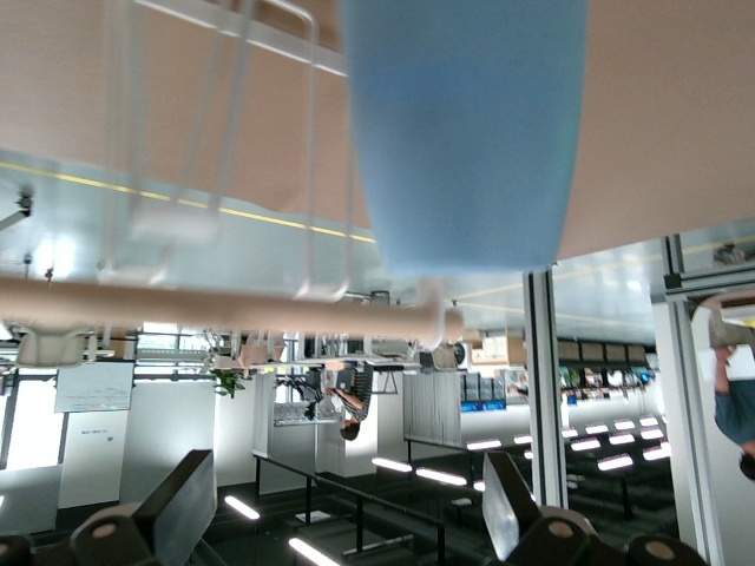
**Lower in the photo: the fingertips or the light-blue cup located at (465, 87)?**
the fingertips

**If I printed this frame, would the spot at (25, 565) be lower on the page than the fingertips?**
yes

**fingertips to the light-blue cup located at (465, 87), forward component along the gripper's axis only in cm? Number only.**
1.9

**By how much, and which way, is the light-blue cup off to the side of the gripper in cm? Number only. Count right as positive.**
+4.2

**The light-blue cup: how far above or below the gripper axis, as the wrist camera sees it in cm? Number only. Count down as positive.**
-13.6

